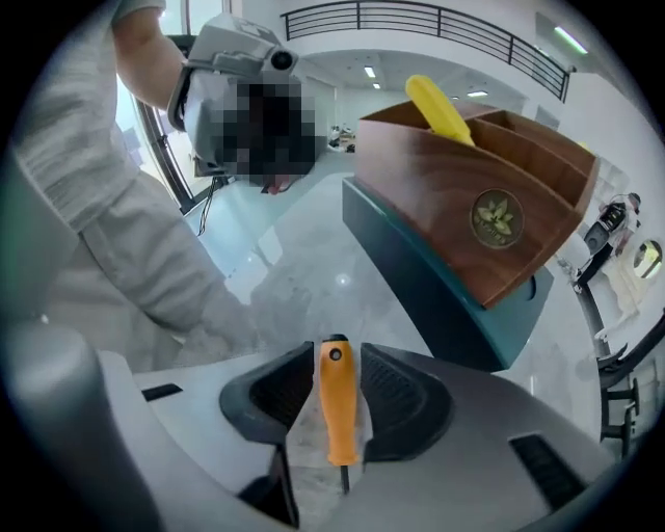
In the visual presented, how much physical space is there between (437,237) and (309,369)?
0.126 meters

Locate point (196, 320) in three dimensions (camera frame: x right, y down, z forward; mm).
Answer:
(-168, 64, 147)

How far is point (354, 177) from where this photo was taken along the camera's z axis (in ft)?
0.598

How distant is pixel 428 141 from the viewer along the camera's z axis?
73 millimetres

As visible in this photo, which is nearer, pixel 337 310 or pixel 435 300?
pixel 435 300

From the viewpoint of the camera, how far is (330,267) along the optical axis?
0.188 m

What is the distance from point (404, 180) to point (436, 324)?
116 millimetres

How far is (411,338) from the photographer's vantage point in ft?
0.430

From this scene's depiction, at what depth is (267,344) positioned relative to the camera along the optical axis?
0.441 ft

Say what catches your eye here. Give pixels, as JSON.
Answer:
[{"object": "orange-handled screwdriver", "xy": [335, 417]}]

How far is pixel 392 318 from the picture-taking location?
0.145 m

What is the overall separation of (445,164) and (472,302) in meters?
0.084

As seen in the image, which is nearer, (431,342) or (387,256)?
(431,342)

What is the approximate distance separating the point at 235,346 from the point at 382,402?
0.141 m

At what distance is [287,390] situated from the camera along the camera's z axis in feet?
0.221

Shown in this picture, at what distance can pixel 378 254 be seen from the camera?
16.7 centimetres

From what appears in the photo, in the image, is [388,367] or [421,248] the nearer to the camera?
[388,367]

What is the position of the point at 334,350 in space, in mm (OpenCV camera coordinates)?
(-1, 68, 119)
